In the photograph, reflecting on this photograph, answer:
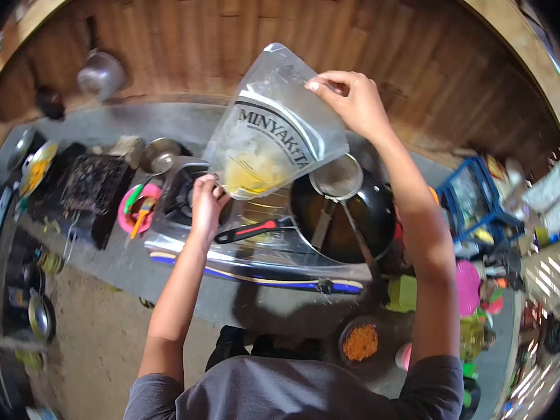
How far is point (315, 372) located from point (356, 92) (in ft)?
1.18

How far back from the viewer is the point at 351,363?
0.56m

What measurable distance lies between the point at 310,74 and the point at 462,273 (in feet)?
2.66

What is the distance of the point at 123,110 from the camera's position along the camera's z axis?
0.62 meters

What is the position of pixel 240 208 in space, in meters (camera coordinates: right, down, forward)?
(-0.116, -0.005, 0.637)

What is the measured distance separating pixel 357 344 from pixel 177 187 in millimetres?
790

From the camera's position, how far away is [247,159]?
1.239 feet

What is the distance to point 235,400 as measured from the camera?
0.17 meters

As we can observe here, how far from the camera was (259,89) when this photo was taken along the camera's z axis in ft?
0.98

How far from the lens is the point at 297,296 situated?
25.82 inches

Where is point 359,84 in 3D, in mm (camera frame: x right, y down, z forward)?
(102, -160, 226)

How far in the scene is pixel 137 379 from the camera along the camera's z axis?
0.17 m

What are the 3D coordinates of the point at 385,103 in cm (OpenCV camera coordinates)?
(29.8, -29.9, 49.9)

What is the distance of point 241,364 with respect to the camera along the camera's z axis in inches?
9.20

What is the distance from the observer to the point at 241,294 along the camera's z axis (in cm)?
64.6

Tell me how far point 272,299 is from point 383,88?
2.335 feet
